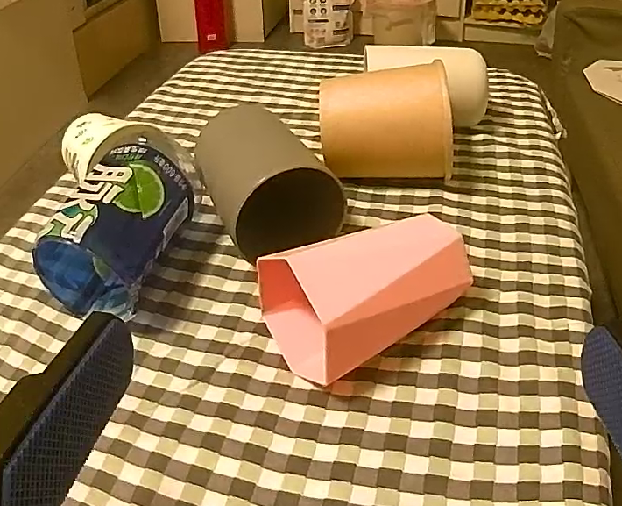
**Locate a white leaf-print cup with one point. Format: JSON**
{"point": [89, 136]}

**Point to the checkered table. Format: JSON**
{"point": [326, 504]}

**At which pixel can you see a pink faceted cup, and how far away, in inches? Format: JSON**
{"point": [365, 298], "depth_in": 9.3}

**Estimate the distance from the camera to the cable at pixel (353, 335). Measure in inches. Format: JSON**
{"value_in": null}

